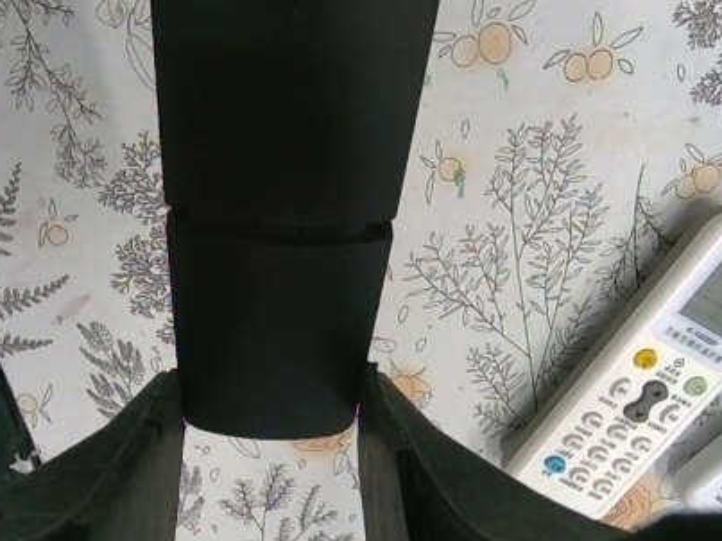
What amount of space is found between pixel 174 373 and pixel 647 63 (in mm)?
194

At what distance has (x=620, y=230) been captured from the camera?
0.270m

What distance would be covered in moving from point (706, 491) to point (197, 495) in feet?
0.685

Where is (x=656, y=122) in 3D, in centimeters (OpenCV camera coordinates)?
(10.1, -5.1, 25.6)

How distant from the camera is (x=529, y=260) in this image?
0.269 metres

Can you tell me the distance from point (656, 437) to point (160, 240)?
0.202 m

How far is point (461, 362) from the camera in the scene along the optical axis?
0.283 metres

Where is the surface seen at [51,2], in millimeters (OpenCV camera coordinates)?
(-96, -83, 211)

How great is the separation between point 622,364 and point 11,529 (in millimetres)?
240

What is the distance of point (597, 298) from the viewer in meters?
0.280

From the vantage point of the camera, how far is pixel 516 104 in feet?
0.807

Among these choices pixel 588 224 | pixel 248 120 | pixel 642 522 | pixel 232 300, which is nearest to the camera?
pixel 248 120

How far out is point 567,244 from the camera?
0.882ft

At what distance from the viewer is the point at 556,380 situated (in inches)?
11.51

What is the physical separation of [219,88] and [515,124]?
170 millimetres

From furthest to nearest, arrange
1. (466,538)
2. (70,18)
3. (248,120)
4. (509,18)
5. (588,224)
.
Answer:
(588,224) → (509,18) → (70,18) → (248,120) → (466,538)

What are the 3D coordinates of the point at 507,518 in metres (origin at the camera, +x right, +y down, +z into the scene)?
(0.015, 0.026, 0.074)

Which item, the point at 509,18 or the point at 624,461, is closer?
the point at 509,18

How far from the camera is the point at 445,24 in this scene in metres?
0.232

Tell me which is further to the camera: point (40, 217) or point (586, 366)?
point (586, 366)

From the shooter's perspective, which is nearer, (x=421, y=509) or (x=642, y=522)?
(x=421, y=509)

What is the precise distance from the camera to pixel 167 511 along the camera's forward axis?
10.9 centimetres

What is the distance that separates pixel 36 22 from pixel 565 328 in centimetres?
21.8
